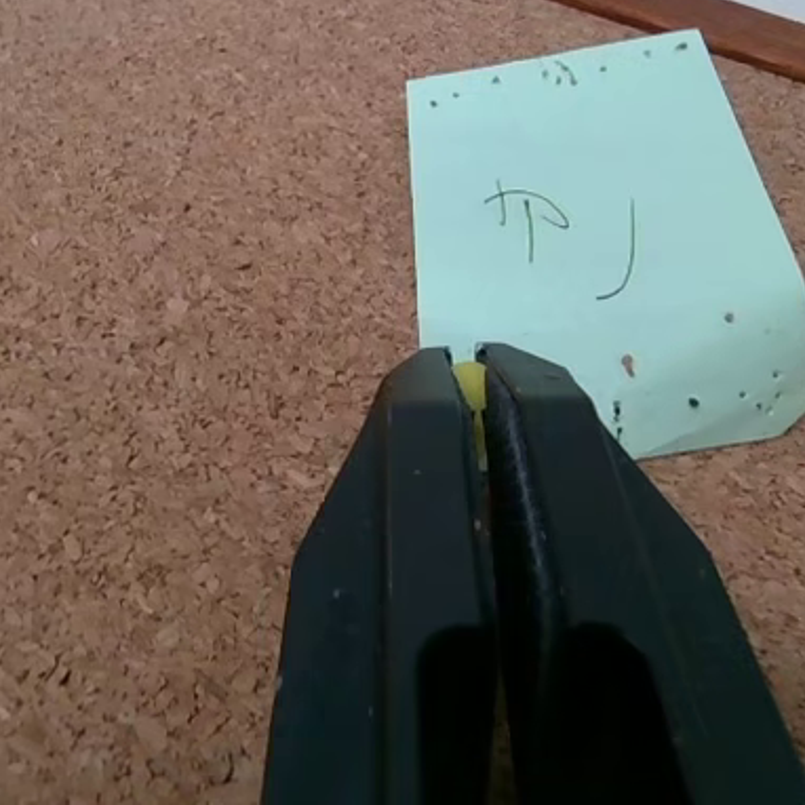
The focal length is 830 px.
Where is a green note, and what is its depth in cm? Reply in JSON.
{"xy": [599, 234], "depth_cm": 11.6}
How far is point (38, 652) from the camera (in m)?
0.087
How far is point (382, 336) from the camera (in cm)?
11.6
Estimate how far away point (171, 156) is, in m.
0.138
